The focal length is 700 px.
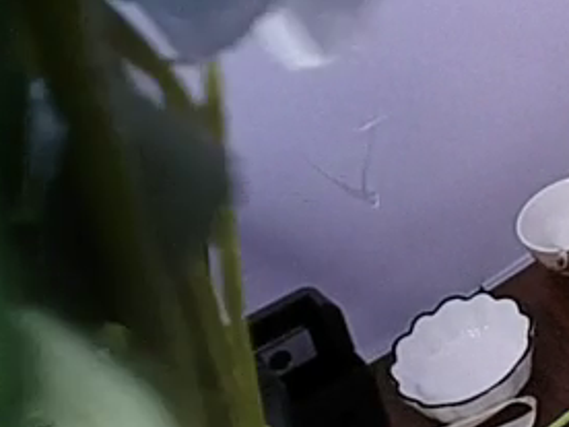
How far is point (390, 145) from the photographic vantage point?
71.3 cm

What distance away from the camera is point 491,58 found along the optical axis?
27.43 inches

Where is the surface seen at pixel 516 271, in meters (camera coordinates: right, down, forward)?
(0.273, 0.071, 0.797)

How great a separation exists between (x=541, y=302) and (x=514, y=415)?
143 mm

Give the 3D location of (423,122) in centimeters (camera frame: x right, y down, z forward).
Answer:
(14.4, -9.2, 71.0)

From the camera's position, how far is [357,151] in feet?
2.323

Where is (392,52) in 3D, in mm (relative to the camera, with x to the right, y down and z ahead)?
(108, -158, 675)

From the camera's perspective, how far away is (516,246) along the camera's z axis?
0.796 m

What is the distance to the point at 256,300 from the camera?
0.754m

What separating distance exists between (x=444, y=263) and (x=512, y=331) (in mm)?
186

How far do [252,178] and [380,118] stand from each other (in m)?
0.142

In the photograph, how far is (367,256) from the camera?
0.759 meters

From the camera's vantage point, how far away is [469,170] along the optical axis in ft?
2.434

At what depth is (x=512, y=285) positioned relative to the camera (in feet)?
2.343

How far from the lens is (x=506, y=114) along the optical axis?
724 millimetres
